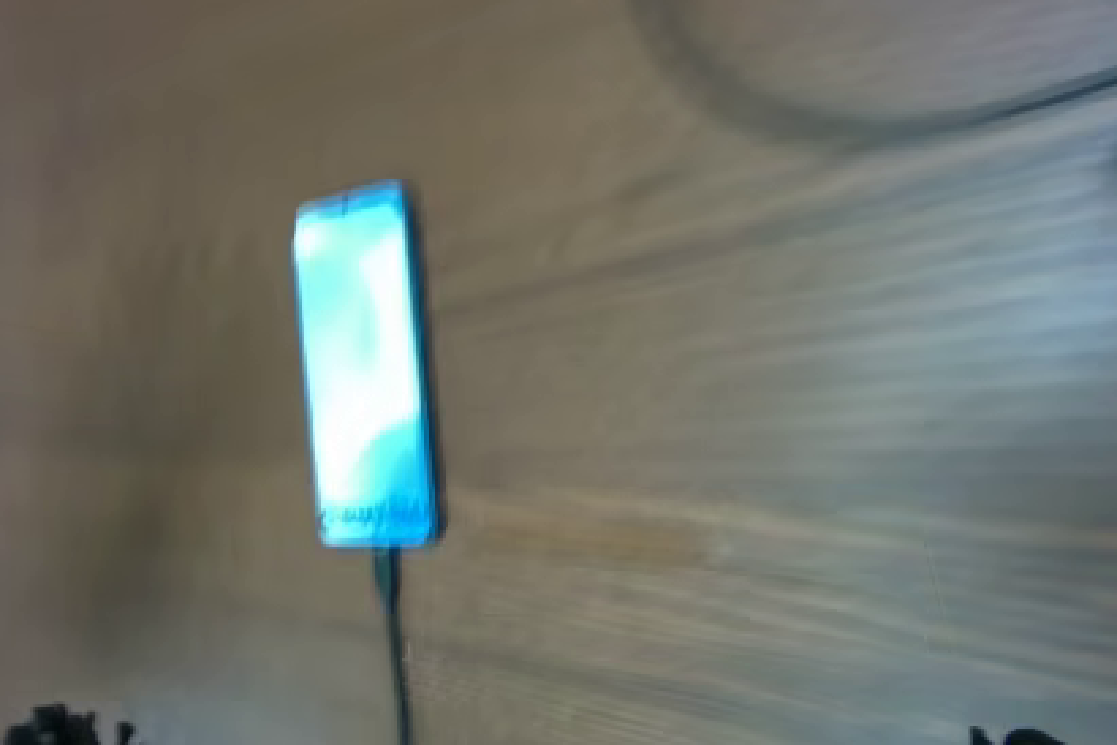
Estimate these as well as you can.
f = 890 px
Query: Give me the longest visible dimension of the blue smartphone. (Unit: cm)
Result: 16.1 cm
